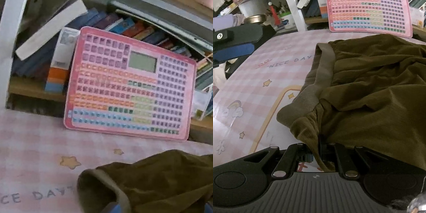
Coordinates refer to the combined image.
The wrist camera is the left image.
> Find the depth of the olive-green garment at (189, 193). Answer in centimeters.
33.2 cm
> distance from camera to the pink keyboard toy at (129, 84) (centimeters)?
53.4 cm
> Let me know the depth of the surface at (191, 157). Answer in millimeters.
435 mm
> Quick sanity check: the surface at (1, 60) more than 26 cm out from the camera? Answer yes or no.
yes
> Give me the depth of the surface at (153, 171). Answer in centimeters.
36.9 cm
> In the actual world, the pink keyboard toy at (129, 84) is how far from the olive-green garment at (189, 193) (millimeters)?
277 mm
